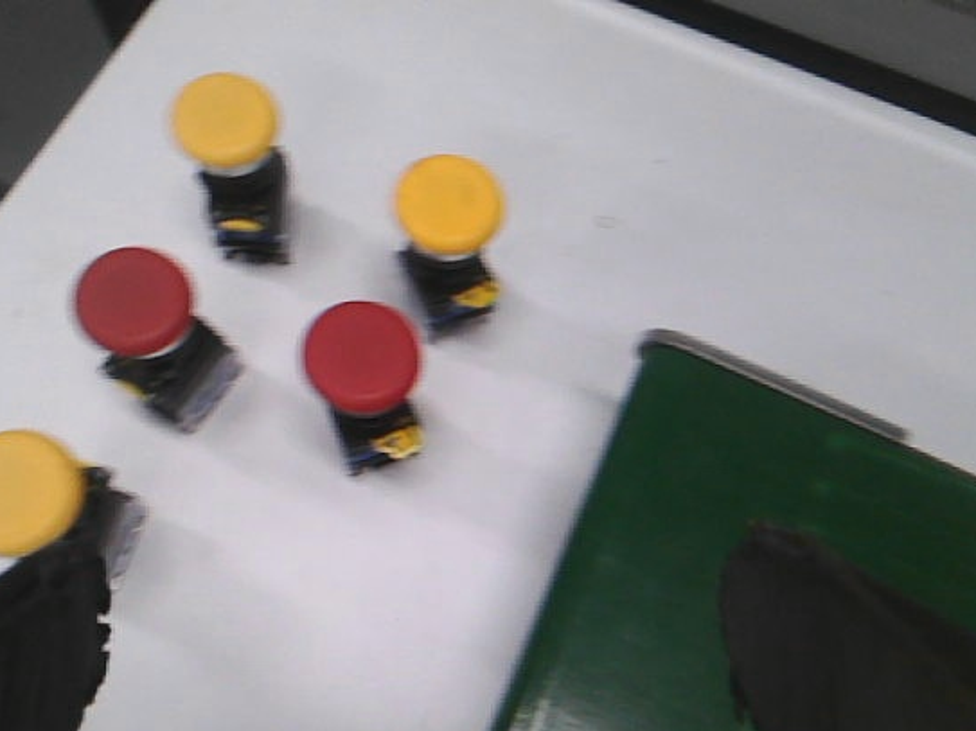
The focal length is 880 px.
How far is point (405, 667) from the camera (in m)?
0.31
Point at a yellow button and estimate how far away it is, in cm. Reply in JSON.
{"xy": [15, 494], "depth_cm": 25.2}
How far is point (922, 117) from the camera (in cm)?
40.1
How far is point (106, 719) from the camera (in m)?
0.30
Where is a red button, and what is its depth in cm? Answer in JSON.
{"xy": [135, 295], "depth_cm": 27.7}
